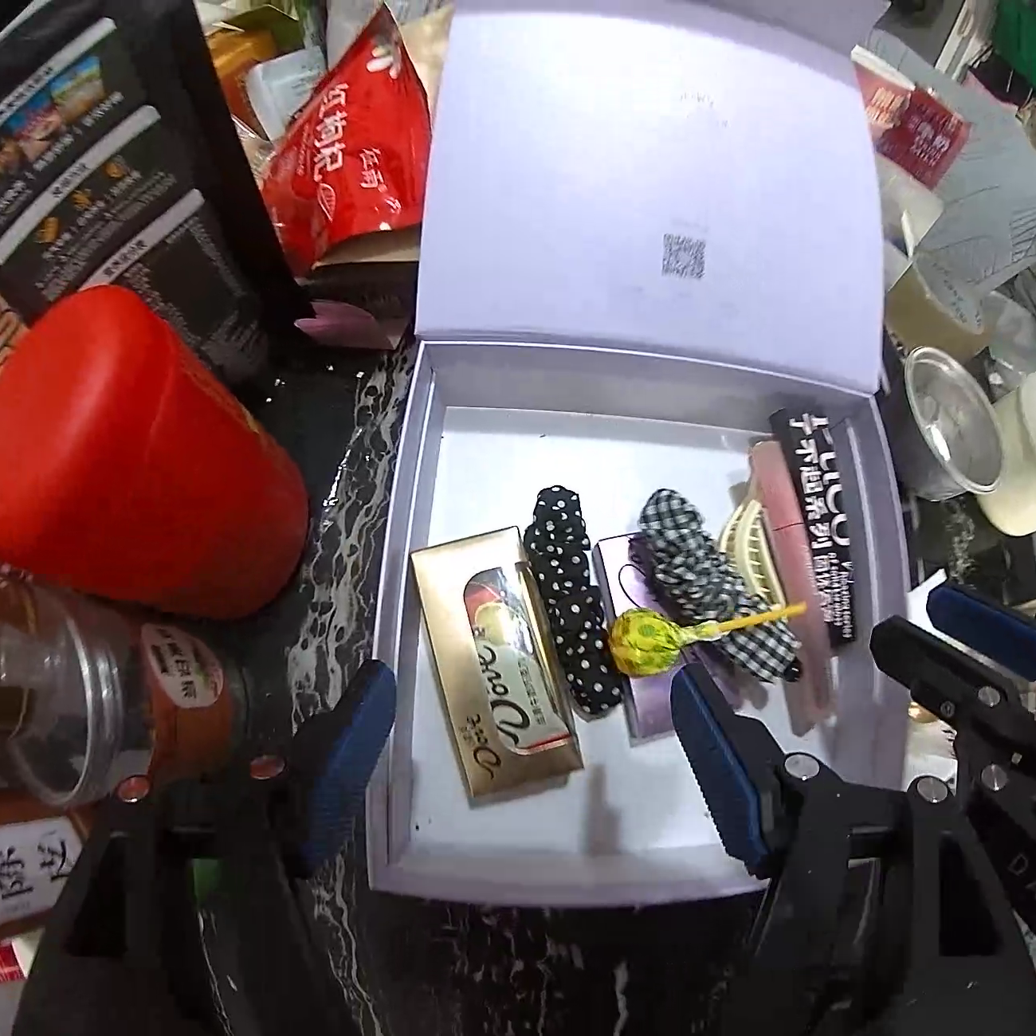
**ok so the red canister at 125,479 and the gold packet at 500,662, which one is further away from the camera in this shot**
gold packet

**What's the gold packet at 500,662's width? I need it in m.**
0.045

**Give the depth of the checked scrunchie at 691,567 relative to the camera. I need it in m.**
0.181

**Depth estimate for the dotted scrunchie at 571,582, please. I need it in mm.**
202

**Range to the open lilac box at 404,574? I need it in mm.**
190

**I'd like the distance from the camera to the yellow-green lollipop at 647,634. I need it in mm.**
175

